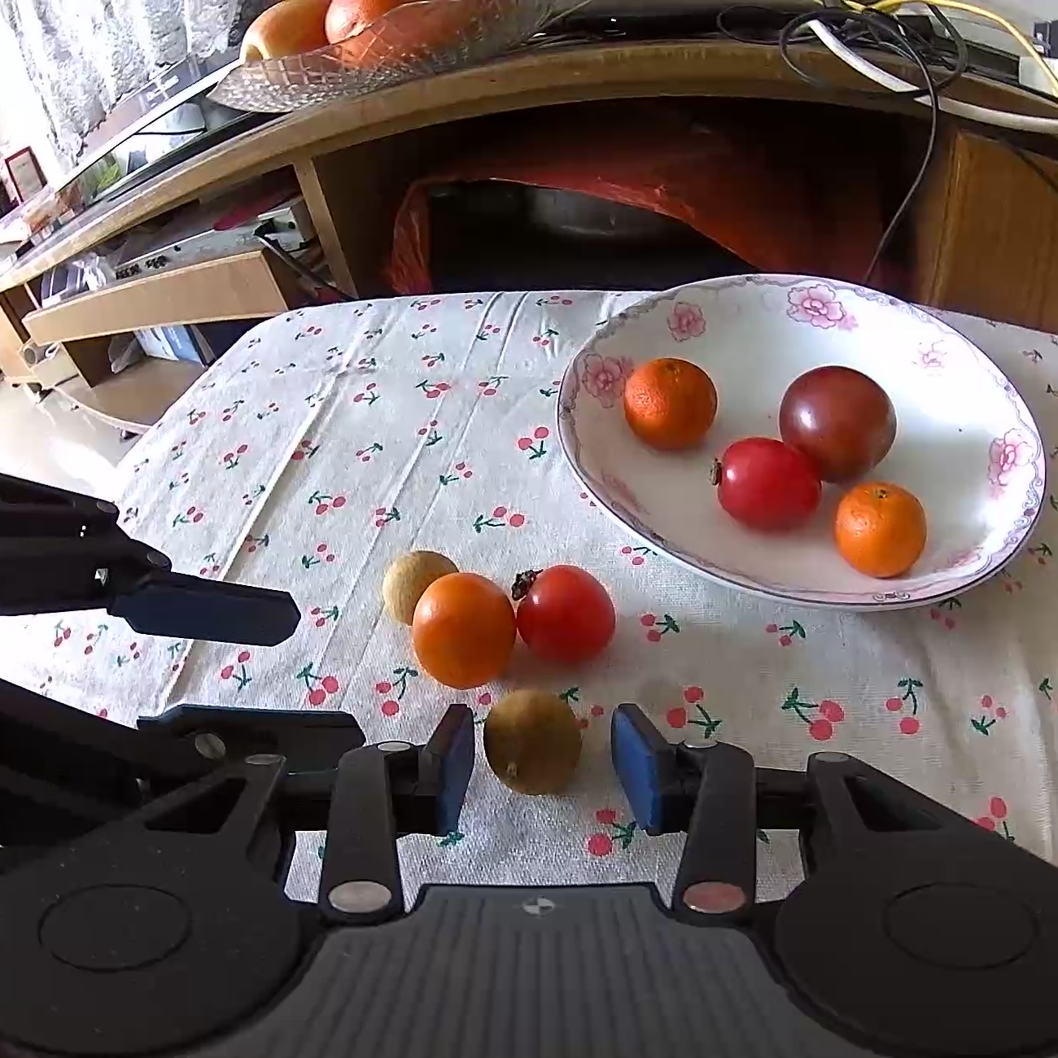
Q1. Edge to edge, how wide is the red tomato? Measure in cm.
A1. 3 centimetres

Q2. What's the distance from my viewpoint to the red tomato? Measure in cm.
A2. 17 centimetres

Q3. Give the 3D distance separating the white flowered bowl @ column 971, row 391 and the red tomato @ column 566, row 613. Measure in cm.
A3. 18 centimetres

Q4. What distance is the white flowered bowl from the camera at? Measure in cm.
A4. 19 centimetres

